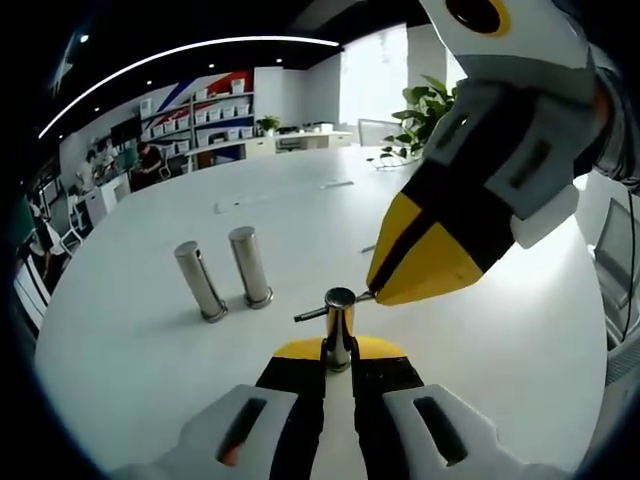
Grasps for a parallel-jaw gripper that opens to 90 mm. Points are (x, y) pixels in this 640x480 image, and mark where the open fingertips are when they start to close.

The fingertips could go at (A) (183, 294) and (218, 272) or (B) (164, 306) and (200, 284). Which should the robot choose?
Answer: A

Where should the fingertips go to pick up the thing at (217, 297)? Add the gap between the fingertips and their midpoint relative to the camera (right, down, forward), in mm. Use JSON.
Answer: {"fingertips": [[177, 293], [222, 270]], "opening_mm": 42, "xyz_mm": [-101, 28, 134]}

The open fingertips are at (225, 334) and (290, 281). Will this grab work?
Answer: No

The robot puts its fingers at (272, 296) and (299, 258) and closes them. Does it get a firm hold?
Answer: No

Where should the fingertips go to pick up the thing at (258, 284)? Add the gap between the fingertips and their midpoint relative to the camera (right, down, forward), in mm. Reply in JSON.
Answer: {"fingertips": [[226, 266], [272, 270]], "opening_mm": 40, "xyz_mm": [-65, 18, 150]}

